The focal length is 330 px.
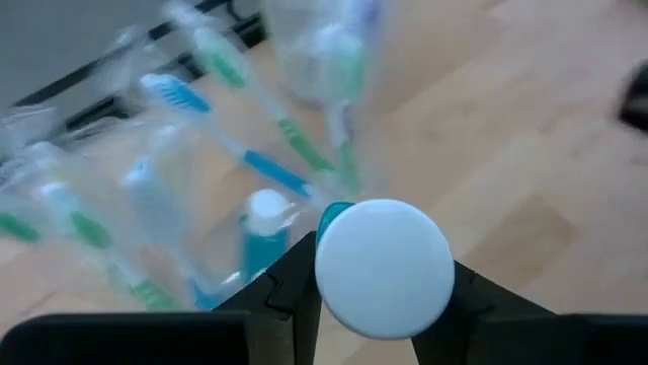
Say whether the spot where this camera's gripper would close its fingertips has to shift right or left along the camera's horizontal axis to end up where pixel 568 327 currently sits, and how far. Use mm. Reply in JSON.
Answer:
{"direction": "right", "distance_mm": 18}

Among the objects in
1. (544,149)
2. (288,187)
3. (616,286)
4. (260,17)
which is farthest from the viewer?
(260,17)

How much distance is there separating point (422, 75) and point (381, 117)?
2.65 inches

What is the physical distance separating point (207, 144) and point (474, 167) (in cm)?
25.1

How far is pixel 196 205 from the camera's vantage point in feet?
0.958

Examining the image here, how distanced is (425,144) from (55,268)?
0.342m

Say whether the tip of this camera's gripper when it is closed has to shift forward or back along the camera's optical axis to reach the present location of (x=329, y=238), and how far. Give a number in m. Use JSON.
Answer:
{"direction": "back", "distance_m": 0.041}

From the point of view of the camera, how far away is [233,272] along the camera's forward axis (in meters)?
0.269

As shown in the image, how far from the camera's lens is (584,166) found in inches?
11.70

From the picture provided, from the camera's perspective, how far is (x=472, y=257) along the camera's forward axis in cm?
27.0

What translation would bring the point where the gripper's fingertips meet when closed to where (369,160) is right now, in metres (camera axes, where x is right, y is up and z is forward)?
(0.029, 0.042, 0.195)

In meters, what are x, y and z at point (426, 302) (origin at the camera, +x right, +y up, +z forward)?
(0.020, -0.023, 0.065)

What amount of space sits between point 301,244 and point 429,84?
0.290 m

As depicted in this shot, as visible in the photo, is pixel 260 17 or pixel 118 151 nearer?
pixel 118 151

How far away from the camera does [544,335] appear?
4.2 centimetres

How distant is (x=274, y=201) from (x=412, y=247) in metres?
0.140

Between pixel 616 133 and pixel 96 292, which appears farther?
pixel 616 133

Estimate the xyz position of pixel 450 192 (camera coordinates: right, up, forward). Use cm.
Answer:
(11.0, -0.6, 29.1)

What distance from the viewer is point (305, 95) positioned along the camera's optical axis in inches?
12.20

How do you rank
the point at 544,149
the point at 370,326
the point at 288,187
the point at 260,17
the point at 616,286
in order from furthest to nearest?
the point at 260,17 → the point at 544,149 → the point at 616,286 → the point at 288,187 → the point at 370,326

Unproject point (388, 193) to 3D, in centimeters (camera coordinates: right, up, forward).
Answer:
(5.5, -0.7, 29.2)

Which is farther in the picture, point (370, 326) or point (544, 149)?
point (544, 149)

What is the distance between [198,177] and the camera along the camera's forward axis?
0.302m

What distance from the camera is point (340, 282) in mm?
66

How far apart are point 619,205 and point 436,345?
0.312m

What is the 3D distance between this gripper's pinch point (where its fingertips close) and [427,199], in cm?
19.6

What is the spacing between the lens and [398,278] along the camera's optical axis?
66mm
